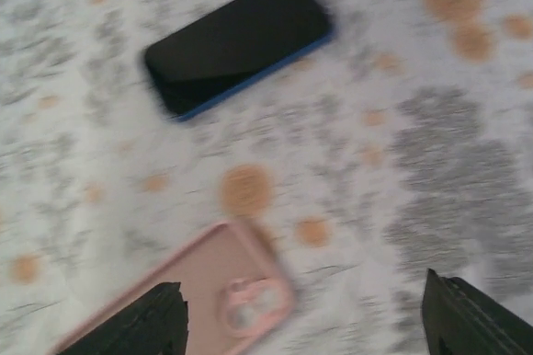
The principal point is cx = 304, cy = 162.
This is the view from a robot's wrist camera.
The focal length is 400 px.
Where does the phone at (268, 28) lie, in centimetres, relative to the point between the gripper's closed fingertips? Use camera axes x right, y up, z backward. (-2.9, 13.8, -21.1)
